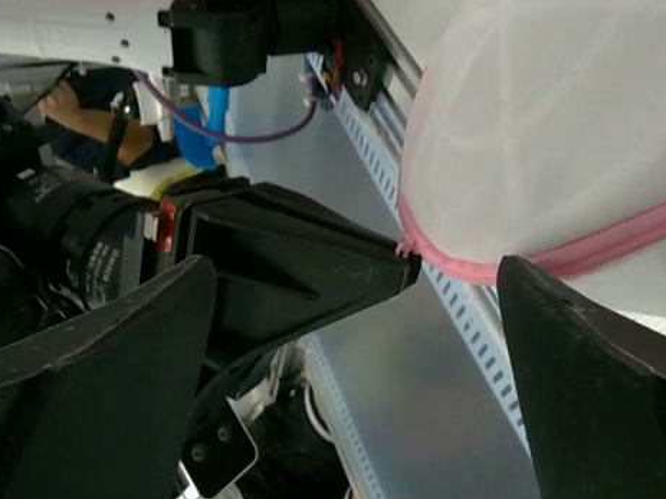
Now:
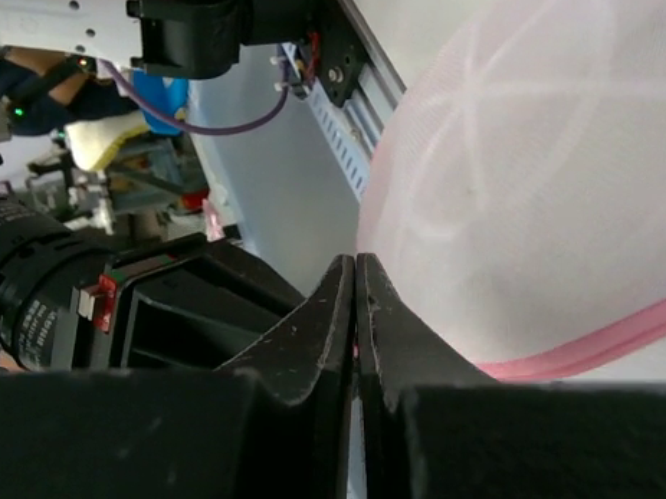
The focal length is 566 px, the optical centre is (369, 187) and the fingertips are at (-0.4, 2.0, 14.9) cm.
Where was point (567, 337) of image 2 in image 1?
[573, 235]
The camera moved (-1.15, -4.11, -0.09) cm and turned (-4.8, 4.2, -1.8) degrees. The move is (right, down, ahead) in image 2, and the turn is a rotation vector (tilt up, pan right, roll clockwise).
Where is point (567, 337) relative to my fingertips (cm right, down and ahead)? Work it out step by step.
Same point in image 1: (573, 235)
Lens distortion: small
Corrected for the turn = (573, 235) rotated by (4.8, -4.2, 1.8) degrees = (526, 192)
Disparity in y = 192 - 337 = -145 px
Pixels from centre = 192 - 187 = 5 px
Depth = (focal length × move down - pixels from centre × move ahead) / disparity = (566 × (-4.11) - 5 × (-0.09)) / (-145) = (-2326.26 - (-0.45)) / (-145) = -2325.81 / (-145) = 16.0 cm
Right of the camera = (x - centre x) × depth / focal length = (567 - 369) × 16.0 / 566 = 5.6 cm
Down from the camera = (y - centre y) × depth / focal length = (337 - 187) × 16.0 / 566 = 4.2 cm
Offset = (right, down, depth) - fingertips = (5.6, 4.2, 16.0) - (-0.4, 2.0, 14.9) = (6.0, 2.2, 1.1) cm
Between the fingers? no
